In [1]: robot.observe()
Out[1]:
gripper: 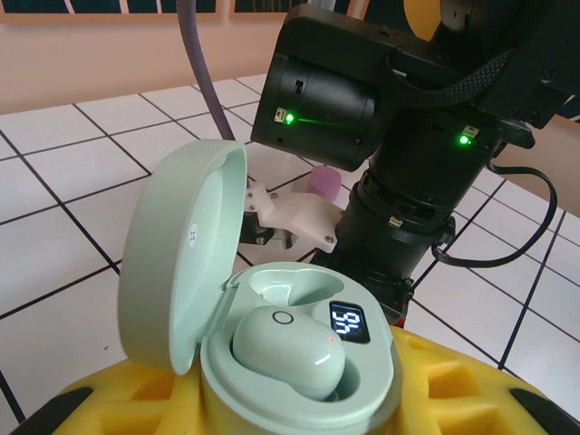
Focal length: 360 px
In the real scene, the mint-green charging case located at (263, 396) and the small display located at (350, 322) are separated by 0.03 m, point to point.
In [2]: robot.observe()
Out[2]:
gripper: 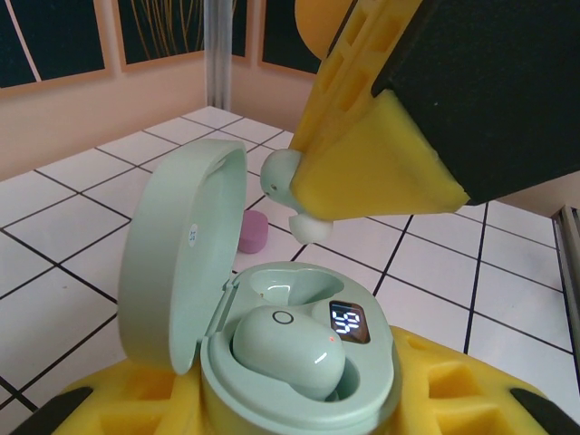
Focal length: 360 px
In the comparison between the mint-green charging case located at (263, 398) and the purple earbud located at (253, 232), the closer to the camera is the mint-green charging case.
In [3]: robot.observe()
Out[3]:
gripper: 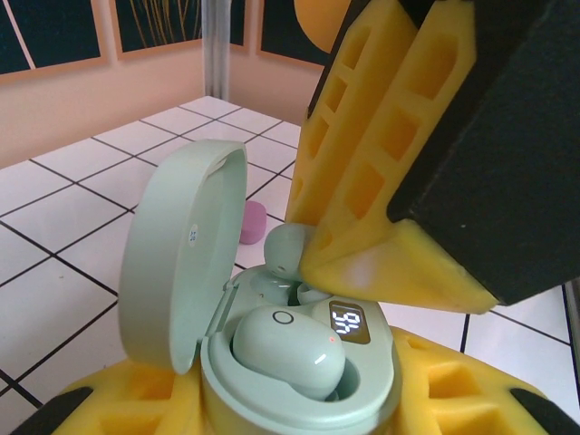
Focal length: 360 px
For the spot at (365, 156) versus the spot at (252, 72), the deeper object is the spot at (252, 72).
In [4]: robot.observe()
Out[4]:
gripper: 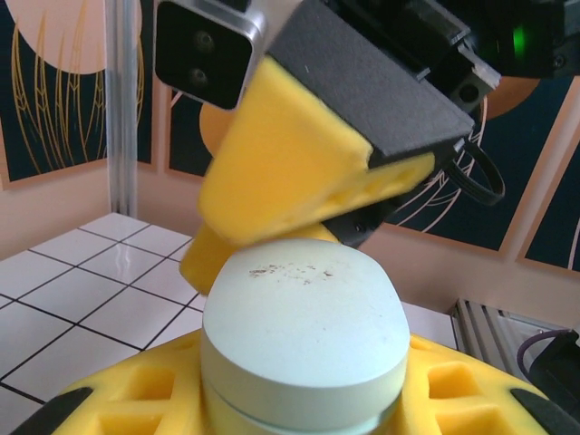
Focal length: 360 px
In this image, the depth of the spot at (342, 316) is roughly 0.07 m.
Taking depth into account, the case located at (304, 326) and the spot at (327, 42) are 0.07 m apart.
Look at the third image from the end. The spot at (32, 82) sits 0.48 m from the camera.
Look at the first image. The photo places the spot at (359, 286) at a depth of 0.10 m.
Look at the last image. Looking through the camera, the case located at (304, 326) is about 0.06 m away.
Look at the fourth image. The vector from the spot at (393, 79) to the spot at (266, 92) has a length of 0.03 m.
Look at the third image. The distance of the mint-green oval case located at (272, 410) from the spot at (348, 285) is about 0.04 m.
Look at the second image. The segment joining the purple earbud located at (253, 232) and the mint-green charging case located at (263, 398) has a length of 0.36 m.
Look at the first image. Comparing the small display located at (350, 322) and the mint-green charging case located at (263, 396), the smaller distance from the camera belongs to the mint-green charging case.
